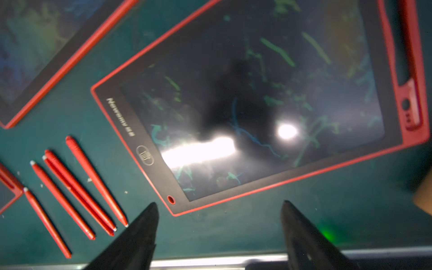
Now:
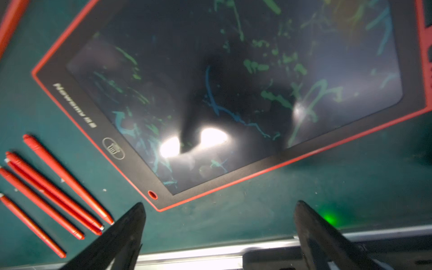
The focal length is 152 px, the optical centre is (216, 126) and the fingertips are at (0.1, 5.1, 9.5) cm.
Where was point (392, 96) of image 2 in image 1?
[377, 133]
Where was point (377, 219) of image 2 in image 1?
[369, 238]
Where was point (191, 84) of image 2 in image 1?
[220, 109]
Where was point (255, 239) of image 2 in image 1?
[258, 251]
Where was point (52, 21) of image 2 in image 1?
[119, 53]
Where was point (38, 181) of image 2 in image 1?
[67, 178]
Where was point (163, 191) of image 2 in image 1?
[181, 197]
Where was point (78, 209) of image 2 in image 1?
[97, 208]
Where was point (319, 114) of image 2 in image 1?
[321, 142]
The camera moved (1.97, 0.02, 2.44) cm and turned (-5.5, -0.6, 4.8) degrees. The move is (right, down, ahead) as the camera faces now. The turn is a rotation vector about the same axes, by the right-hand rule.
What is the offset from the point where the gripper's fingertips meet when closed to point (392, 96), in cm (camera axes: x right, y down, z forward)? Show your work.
Same point in image 1: (377, 133)
Lens distortion: small
Without the rotation = (377, 133) rotated by (5.5, 0.6, -4.8) degrees = (381, 105)
Disparity in x = 381 - 392 = -11 px
Pixels from centre = 381 - 216 = 165 px
Depth = (focal length × move right - pixels from centre × move ahead) / disparity = (152 × 1.97 - 165 × 2.44) / (-11) = (299.44 - 402.6) / (-11) = -103.16 / (-11) = 9.4 cm
Right of the camera ≈ 10.9 cm
Down from the camera ≈ -1.7 cm
From the fingertips = (right, down, depth) - fingertips = (10.9, -1.7, 9.4) - (0.1, 5.1, 9.5) = (10.8, -6.8, -0.1) cm
Between the fingers? no
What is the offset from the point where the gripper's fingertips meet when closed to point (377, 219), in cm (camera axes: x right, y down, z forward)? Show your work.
Same point in image 1: (369, 238)
Lens distortion: small, but non-square pixels can throw off triangulation
Depth ≈ 12.8 cm
Right of the camera ≈ 13.6 cm
Down from the camera ≈ 7.4 cm
From the fingertips = (right, down, depth) - fingertips = (13.6, 7.4, 12.8) - (0.1, 5.1, 9.5) = (13.5, 2.3, 3.3) cm
Between the fingers? no
